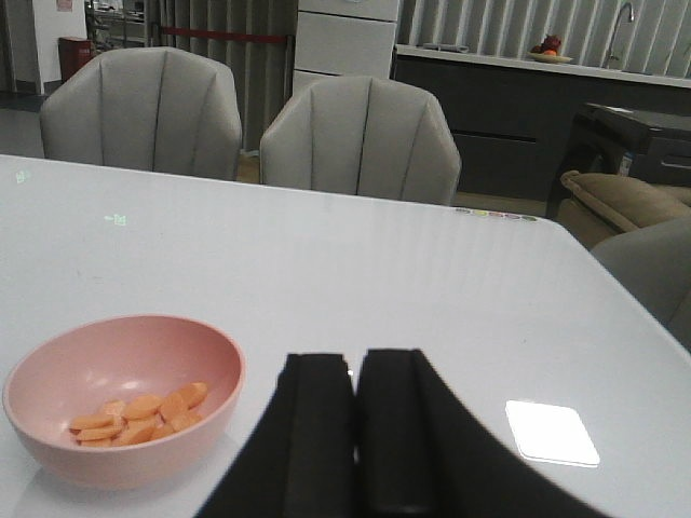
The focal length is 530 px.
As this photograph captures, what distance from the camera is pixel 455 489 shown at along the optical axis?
0.072 meters

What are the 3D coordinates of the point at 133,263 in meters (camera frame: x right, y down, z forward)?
(-0.232, 0.019, 0.592)

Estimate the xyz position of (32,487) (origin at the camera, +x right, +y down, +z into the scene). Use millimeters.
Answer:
(-180, 140, 311)

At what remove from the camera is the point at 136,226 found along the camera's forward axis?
2.261 feet

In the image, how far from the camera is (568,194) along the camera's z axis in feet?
5.641

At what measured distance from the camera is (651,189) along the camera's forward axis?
144.6 cm

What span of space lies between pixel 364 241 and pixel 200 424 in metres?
0.458

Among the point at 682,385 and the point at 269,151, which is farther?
the point at 269,151

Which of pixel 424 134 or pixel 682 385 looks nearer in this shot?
pixel 682 385

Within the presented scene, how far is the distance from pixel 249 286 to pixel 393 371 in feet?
1.552

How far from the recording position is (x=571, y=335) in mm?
555

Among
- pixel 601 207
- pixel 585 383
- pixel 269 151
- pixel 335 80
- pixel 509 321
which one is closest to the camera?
pixel 585 383

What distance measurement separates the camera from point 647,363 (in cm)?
52.3

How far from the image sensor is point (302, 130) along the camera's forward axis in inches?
51.17

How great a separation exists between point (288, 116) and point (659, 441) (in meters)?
1.049

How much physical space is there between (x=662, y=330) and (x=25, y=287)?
66.5 centimetres

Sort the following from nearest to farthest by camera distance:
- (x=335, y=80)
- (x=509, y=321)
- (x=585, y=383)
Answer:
(x=585, y=383)
(x=509, y=321)
(x=335, y=80)

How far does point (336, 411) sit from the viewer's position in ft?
0.316

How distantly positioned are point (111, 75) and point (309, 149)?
0.530 metres

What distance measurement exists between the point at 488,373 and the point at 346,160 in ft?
3.104

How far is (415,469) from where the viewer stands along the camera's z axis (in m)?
0.084

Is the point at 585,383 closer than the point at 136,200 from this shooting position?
Yes

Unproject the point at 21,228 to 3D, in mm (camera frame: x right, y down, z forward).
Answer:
(-385, -22, 643)
